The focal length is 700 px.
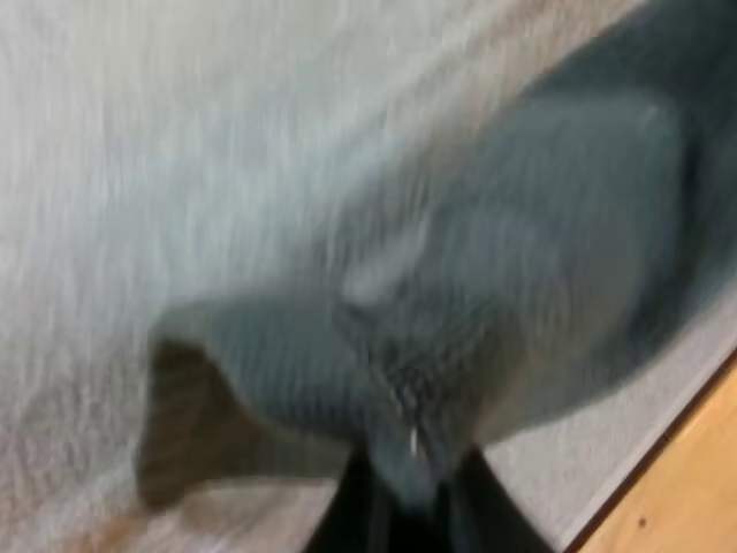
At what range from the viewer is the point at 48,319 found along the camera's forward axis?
0.937 feet

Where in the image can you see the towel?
[518,265]

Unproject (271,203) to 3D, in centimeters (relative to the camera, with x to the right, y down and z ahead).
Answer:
(-5.2, -3.8, 31.3)

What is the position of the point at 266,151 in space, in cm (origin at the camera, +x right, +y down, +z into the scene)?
(-5.4, -6.1, 31.3)

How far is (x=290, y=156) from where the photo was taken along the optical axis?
316mm

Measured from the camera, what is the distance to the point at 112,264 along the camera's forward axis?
0.293m

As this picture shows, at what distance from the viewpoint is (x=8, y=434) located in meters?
0.278

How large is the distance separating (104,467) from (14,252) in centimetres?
9.4

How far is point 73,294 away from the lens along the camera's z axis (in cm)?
28.9

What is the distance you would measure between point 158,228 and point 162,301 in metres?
0.031

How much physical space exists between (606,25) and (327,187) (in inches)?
6.50

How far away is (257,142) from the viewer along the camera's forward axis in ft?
1.024

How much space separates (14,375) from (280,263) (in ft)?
0.376

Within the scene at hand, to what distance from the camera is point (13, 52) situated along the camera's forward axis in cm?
28.3

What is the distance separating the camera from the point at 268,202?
312mm
